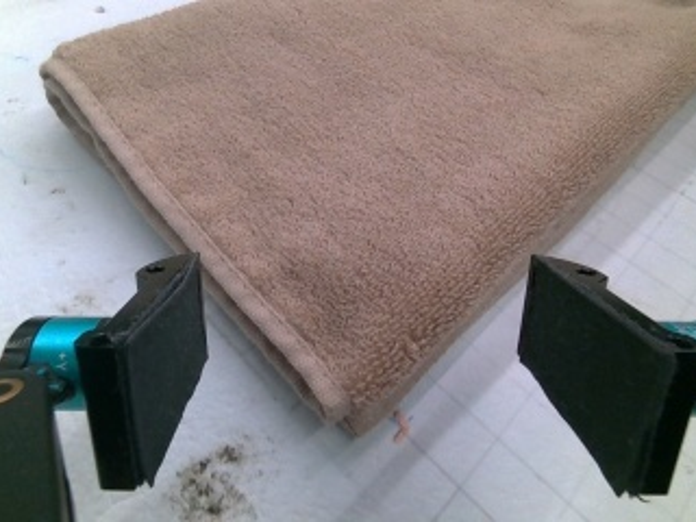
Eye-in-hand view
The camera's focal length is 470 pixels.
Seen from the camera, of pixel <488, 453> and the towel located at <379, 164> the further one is the towel located at <379, 164>.
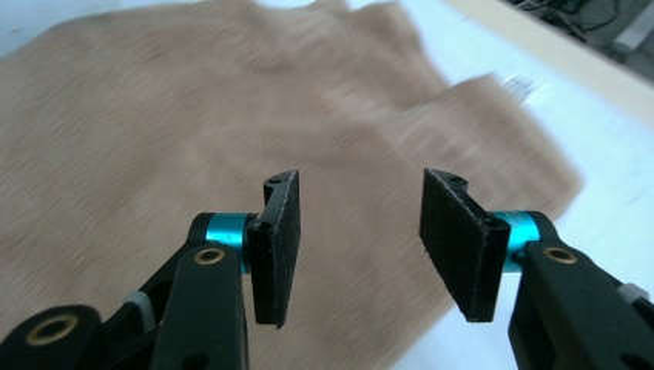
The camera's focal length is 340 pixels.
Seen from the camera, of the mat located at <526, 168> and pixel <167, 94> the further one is pixel <167, 94>.
